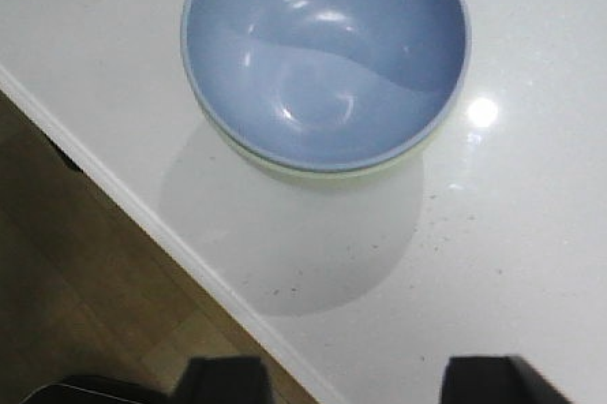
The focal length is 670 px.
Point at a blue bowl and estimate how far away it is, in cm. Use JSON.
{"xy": [326, 22], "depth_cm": 37.1}
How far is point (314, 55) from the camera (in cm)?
37.2
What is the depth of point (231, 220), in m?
0.361
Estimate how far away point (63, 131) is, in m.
0.382
